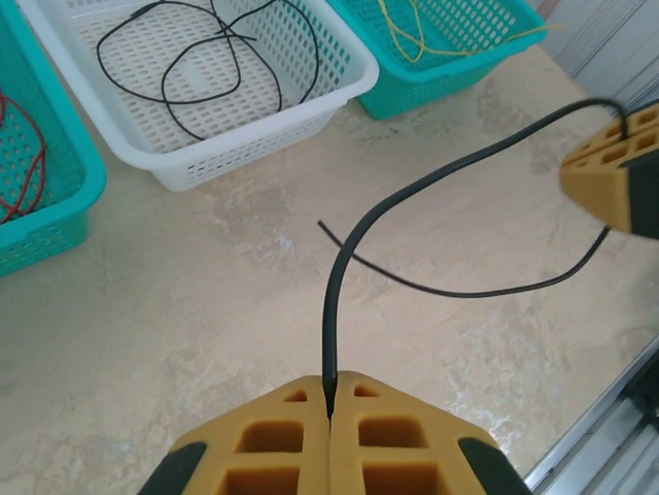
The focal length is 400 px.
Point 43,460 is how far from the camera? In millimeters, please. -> The camera is 293 millimeters from point 43,460.
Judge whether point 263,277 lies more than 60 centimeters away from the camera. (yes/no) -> No
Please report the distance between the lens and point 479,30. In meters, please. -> Somewhere near 0.560 meters.
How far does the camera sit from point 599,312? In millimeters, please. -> Around 456 millimeters.
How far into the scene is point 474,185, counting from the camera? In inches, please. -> Close to 19.7 inches.
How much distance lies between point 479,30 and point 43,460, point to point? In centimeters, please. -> 68.1 centimeters
